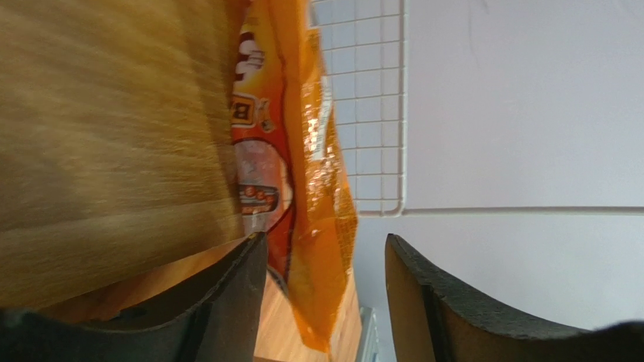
For this image, determine the depth of the orange-trimmed bag near x=300, y=181.
(a) 68.5 cm (b) 32.2 cm (c) 15.1 cm (d) 7.1 cm
c
I'd like to know which is nearer the camera: the spot at pixel x=279, y=158 or the spot at pixel x=62, y=178.
(a) the spot at pixel x=279, y=158 (b) the spot at pixel x=62, y=178
b
Depth of the spot at pixel x=493, y=55 from the viewer?
(a) 65.4 cm (b) 35.9 cm (c) 119.2 cm
b
